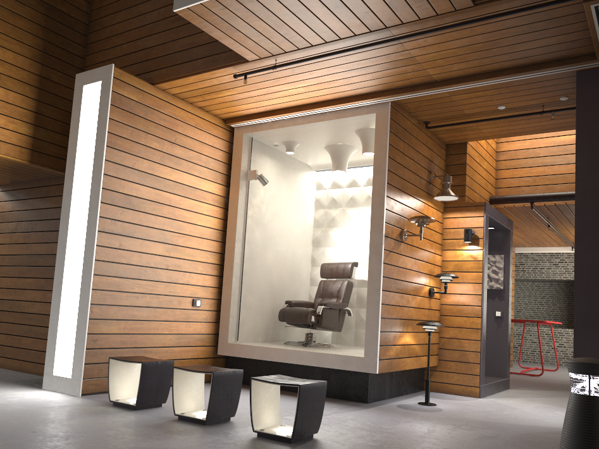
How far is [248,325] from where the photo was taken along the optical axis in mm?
6644

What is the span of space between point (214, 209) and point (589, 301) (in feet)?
13.0

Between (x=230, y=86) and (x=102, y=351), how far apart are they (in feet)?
9.33

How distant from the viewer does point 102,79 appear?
5440 millimetres

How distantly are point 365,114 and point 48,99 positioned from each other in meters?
3.39

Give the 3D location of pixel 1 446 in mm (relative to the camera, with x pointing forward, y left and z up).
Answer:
(3140, 1696, -1262)

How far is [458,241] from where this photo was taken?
22.4ft

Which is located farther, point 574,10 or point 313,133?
point 313,133

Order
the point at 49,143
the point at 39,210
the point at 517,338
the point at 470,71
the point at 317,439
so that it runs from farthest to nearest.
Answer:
the point at 517,338, the point at 39,210, the point at 49,143, the point at 470,71, the point at 317,439

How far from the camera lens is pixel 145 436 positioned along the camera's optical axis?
357 cm

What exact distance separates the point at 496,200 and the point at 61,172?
5544mm

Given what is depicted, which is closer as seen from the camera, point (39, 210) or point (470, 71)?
point (470, 71)

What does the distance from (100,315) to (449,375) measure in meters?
4.03

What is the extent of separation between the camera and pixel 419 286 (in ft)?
20.4

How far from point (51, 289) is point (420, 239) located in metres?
4.05

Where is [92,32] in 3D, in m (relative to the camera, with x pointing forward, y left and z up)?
(6.51, 2.35, 2.17)

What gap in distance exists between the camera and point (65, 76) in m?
6.30

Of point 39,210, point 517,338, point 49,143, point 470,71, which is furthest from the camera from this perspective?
point 517,338

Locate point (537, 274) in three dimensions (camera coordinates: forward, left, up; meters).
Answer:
(13.58, -5.80, -1.21)

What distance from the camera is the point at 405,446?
3.73 meters

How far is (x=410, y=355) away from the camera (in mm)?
5979

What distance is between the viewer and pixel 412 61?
16.0 feet

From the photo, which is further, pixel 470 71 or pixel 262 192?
pixel 262 192
